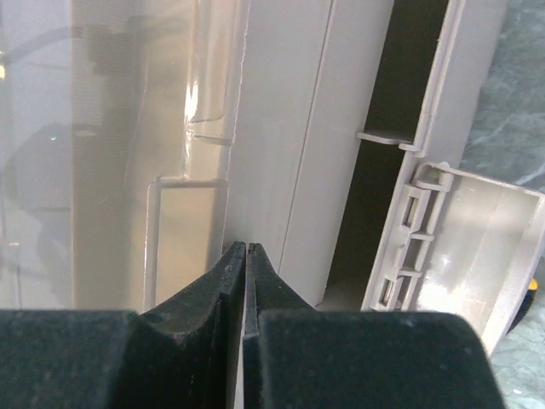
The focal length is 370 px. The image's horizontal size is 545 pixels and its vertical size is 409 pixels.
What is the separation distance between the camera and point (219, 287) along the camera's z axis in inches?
3.77

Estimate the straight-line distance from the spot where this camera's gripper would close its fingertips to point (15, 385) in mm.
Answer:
120

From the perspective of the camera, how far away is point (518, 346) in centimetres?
25.0

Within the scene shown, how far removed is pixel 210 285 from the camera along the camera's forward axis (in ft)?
0.32

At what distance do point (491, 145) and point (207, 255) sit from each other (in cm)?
20.8

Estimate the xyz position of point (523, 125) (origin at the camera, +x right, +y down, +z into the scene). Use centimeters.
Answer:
(15.5, -4.9, 23.2)

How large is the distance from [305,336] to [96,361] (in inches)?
0.71

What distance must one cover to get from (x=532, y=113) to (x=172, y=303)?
0.803ft

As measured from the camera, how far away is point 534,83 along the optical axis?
226 mm

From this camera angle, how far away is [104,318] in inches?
1.34

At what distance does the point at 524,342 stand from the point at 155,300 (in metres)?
0.24

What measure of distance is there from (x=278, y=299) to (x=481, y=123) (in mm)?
224

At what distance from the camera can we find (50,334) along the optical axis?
0.108 feet

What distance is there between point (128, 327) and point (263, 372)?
1.3 centimetres

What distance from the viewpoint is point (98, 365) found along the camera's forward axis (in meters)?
0.03

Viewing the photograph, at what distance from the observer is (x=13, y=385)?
0.03m

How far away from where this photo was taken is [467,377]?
0.104 ft

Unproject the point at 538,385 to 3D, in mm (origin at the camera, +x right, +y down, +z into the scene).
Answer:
(174, 118, 245)

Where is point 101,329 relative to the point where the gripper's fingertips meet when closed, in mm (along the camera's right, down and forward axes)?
(-5, -7, -116)

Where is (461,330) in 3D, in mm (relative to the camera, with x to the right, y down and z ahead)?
(18, 12, 35)
